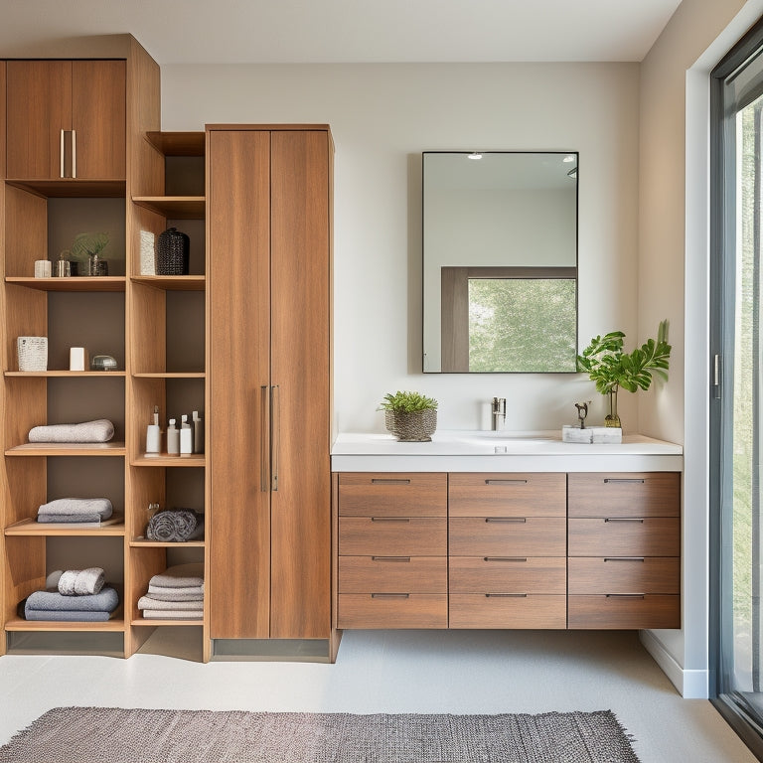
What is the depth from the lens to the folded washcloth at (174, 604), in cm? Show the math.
Edges: (137, 602), (203, 602)
Real size across the view ≈ 28.6 cm
Size in the image = 203 - 137 = 66 px
Focal length ≈ 690 px
Distance = focal length × real size / size in the image = 690 × 28.6 / 66 = 299.0 cm
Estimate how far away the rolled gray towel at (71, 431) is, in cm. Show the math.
Edges: (29, 431), (114, 431)
Real size across the view ≈ 38.6 cm
Size in the image = 114 - 29 = 85 px
Distance = focal length × real size / size in the image = 690 × 38.6 / 85 = 313.3 cm
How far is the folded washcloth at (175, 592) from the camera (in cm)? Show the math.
Edges: (146, 594), (203, 594)
Real size across the view ≈ 25.3 cm
Size in the image = 203 - 146 = 57 px
Distance = focal length × real size / size in the image = 690 × 25.3 / 57 = 306.3 cm
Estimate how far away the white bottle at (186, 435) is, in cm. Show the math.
Edges: (186, 414), (186, 456)
Real size across the view ≈ 18.4 cm
Size in the image = 456 - 414 = 42 px
Distance = focal length × real size / size in the image = 690 × 18.4 / 42 = 302.3 cm
